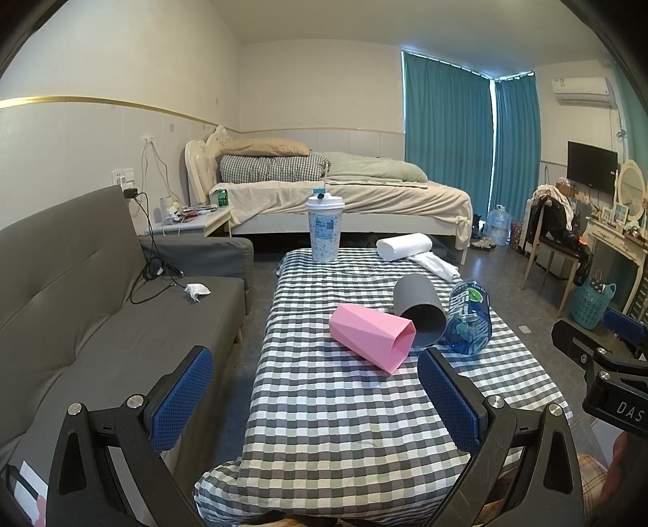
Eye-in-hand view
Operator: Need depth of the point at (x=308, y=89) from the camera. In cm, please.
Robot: 244.7 cm
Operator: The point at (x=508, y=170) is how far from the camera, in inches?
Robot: 99.2 in
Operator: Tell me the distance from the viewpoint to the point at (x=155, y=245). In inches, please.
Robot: 36.0 in
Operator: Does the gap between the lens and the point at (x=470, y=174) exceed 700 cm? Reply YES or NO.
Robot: NO
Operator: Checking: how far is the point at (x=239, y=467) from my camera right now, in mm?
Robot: 167 mm
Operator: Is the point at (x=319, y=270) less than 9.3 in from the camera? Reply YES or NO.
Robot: NO
